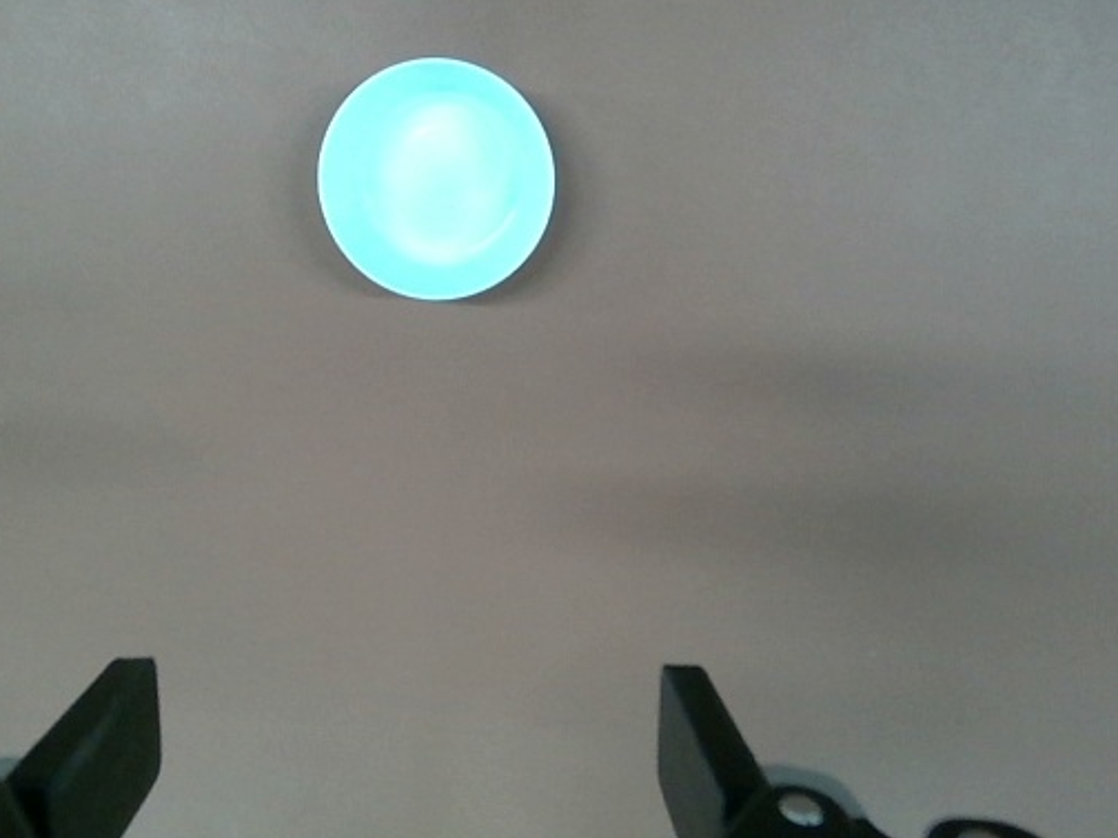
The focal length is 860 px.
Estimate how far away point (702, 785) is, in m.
0.120
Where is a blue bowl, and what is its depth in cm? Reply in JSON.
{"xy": [435, 156], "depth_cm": 45.7}
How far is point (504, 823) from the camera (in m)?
0.567
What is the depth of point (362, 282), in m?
0.488
